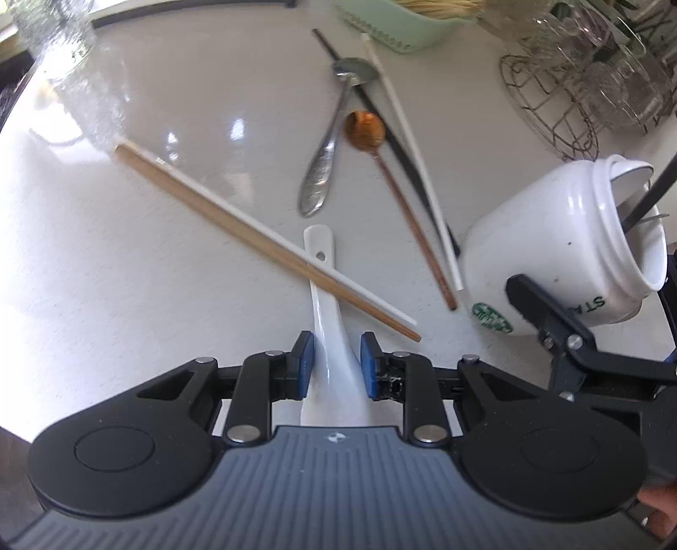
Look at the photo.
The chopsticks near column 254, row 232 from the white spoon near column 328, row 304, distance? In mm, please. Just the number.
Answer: 63
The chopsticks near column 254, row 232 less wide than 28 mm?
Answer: yes
